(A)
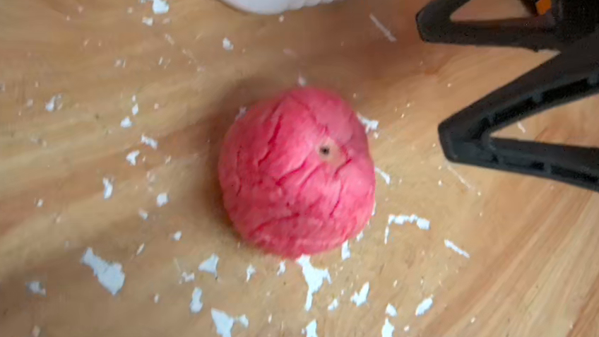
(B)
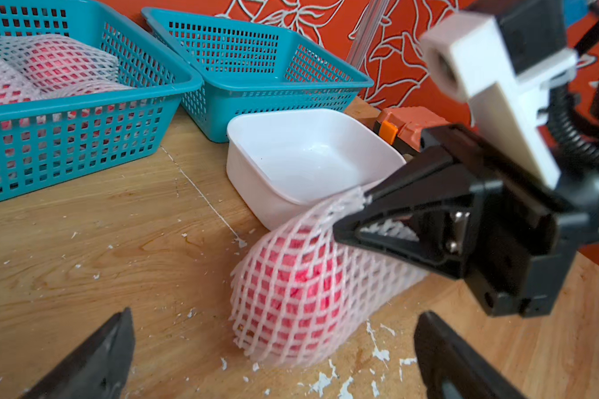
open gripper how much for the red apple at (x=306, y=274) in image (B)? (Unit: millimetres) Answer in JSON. {"value_mm": 60}
